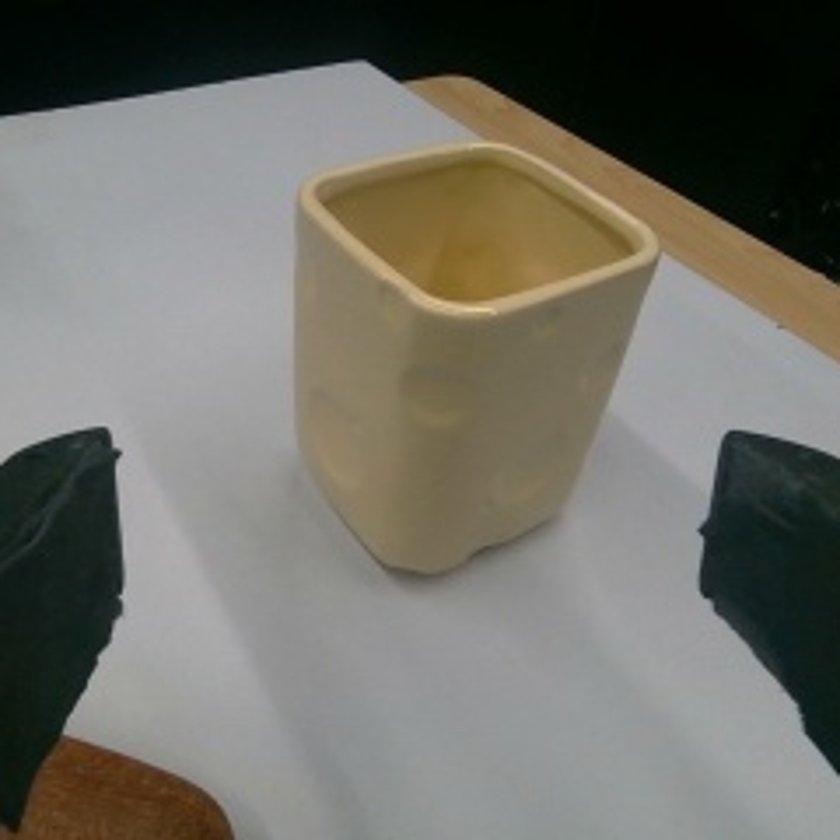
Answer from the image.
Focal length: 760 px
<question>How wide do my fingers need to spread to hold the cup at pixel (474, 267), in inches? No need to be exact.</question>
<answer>Around 4 inches across.</answer>
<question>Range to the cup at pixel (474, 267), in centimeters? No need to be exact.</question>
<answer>Its depth is about 26 centimeters.</answer>
